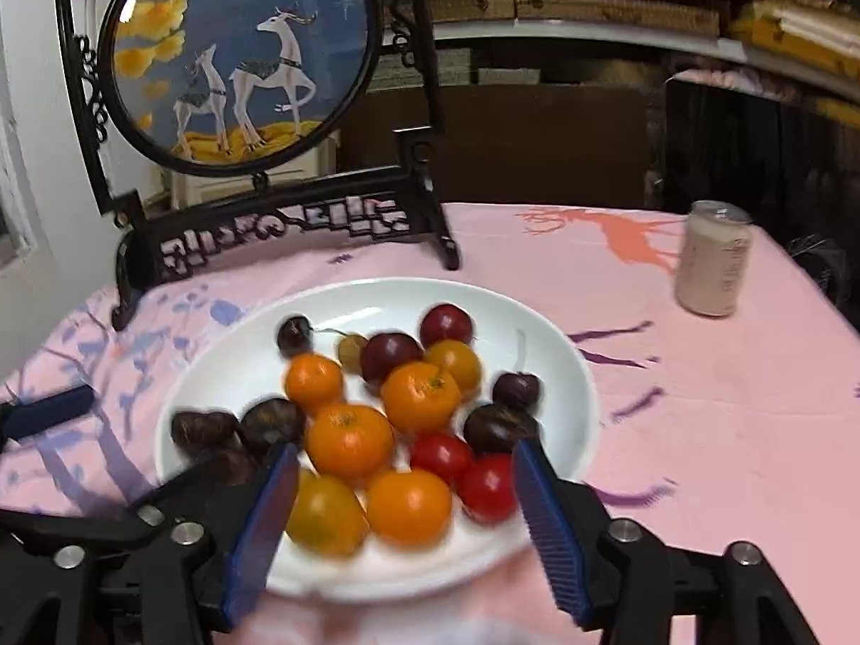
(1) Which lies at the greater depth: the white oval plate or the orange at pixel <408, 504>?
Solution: For the white oval plate versus the orange at pixel <408, 504>, the deeper object is the white oval plate.
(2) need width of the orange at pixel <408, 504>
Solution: Side to side, the width of the orange at pixel <408, 504> is about 36 millimetres.
